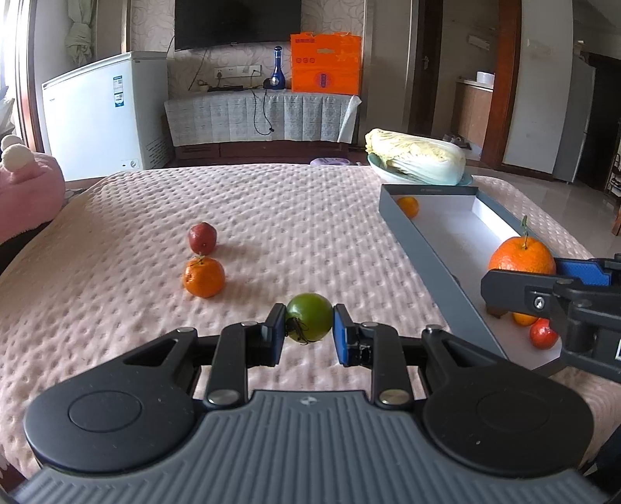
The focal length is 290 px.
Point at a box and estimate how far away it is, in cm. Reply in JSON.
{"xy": [435, 256], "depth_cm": 24.7}
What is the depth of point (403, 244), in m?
0.323
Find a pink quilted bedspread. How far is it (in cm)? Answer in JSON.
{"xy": [291, 233], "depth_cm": 35.2}
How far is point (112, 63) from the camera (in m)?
1.145
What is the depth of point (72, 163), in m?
1.449
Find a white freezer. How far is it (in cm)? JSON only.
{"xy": [105, 116], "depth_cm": 132.7}
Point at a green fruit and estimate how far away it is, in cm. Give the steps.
Pixel: (311, 316)
Edge pixels: (309, 293), (309, 343)
Span in pixels = 343 - 293 = 50 px
Physical span ~ 2.6 cm
Distance = focal length * physical span / span in pixels = 290 * 2.6 / 50 = 15.1 cm
